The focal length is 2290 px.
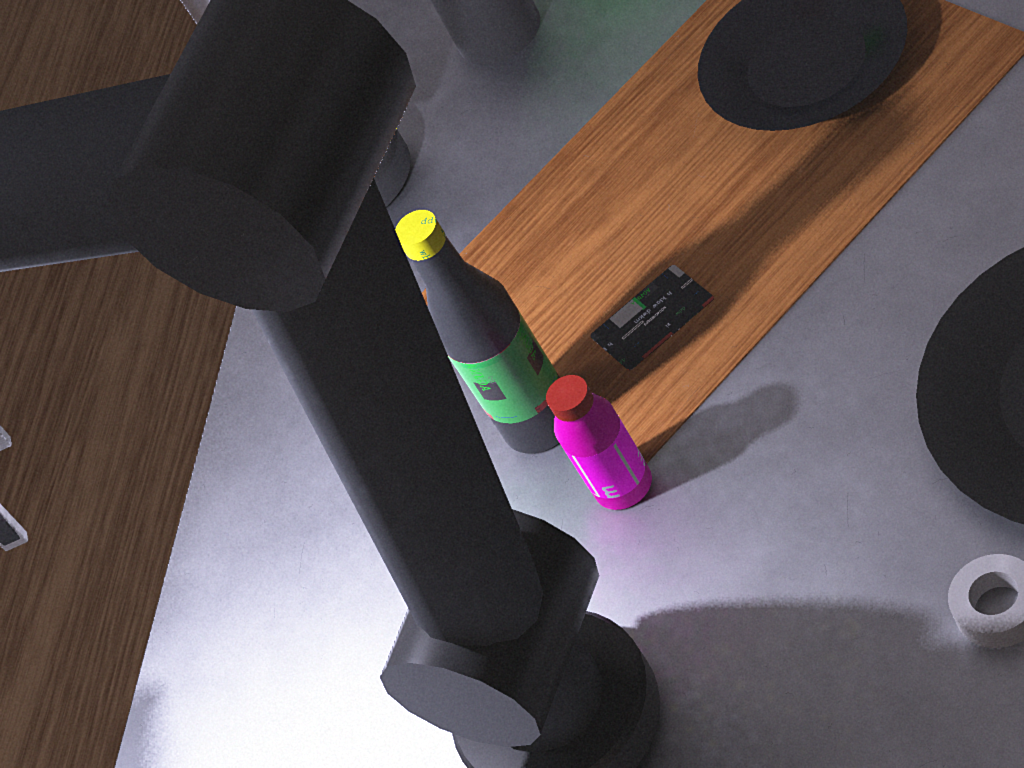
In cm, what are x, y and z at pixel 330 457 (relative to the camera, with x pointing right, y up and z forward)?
(-9.9, -4.0, 125.4)

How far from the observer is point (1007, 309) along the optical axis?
5.245 feet

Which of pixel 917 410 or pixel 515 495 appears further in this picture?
pixel 515 495

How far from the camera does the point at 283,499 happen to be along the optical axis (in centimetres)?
176.7

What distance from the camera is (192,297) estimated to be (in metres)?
3.017

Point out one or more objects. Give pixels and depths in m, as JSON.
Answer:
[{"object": "plate", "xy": [798, 59], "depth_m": 1.827}]

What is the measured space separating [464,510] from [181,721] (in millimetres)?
483

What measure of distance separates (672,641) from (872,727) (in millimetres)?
160

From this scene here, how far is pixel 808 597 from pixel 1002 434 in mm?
172

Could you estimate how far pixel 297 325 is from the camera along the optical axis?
44.05 inches

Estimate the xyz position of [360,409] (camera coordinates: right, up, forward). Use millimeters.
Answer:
(-78, -13, 1179)

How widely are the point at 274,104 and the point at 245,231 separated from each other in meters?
0.058

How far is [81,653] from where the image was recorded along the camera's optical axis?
2722 millimetres

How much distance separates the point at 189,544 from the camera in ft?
5.829

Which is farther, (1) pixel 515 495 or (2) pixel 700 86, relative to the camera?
(2) pixel 700 86

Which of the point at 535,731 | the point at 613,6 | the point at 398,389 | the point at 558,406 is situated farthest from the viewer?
the point at 613,6

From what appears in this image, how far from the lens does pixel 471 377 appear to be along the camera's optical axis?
5.350ft

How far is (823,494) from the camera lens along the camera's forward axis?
157.9 cm
